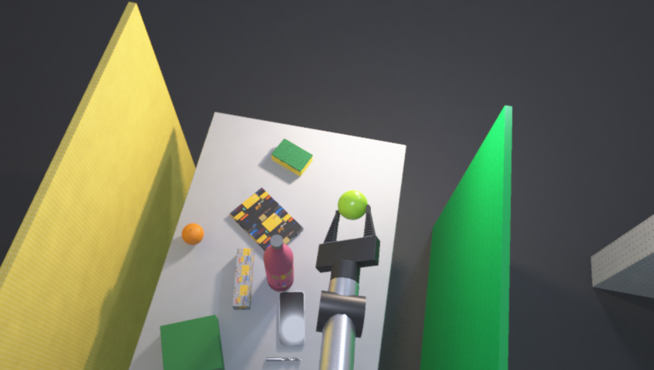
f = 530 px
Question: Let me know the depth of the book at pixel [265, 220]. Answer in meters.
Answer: around 1.56 metres

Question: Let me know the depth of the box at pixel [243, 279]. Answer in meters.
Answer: around 1.45 metres

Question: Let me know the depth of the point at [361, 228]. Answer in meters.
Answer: around 1.58 metres

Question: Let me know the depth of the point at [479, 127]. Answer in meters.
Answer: around 2.52 metres

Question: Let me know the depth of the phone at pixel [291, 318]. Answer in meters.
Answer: around 1.44 metres

